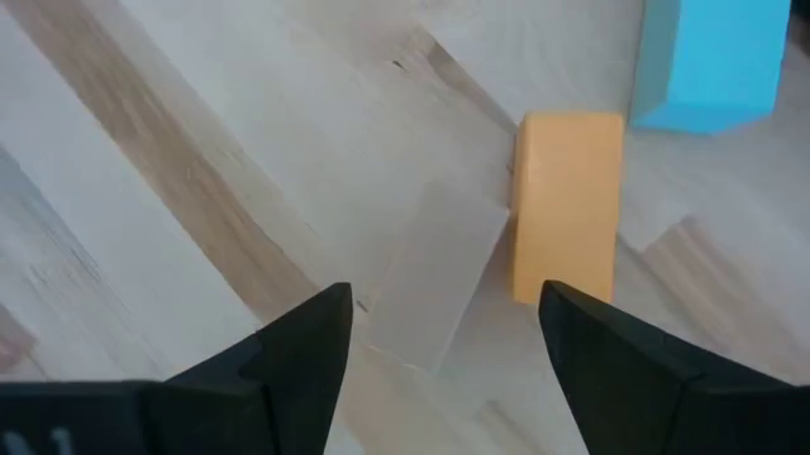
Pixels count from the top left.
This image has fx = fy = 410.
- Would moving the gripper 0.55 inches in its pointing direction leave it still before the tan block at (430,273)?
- yes
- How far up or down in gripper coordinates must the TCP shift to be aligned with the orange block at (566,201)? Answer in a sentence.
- The up/down offset of the orange block at (566,201) from the tool axis, in gripper coordinates, is 0.8 inches up.
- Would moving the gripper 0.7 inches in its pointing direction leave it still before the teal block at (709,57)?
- yes
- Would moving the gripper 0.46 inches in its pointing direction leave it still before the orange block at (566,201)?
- yes
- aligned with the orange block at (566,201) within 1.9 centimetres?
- no
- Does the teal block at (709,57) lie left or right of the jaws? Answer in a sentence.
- To line up with the teal block at (709,57), the gripper must shift right.
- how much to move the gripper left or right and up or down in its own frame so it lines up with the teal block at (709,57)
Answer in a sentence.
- To line the gripper up with the teal block at (709,57) in its own frame, it should move 3.0 inches right and 2.4 inches up.
